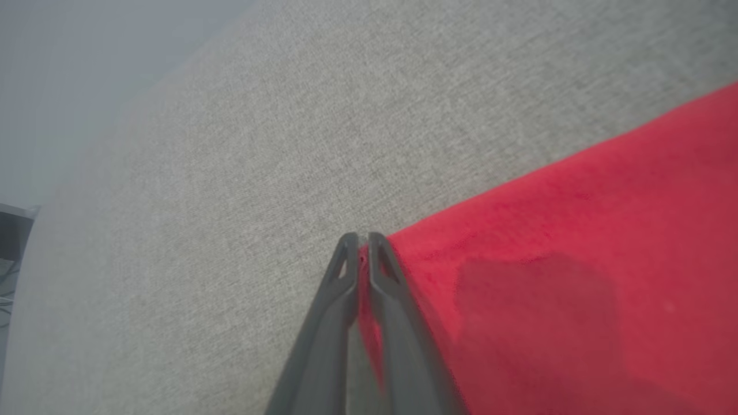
Depth ordering question: the grey cushion near (230, 172) in front of pixel (501, 94) relative to the camera?
no

Tell me which of pixel (277, 30) and the jersey near (576, 230) is more distant from the lens.
pixel (277, 30)

In this picture, how far from the camera is pixel (505, 74)? Round it.
10 cm

Camera-to-pixel (619, 378) range? Round it.
6 cm

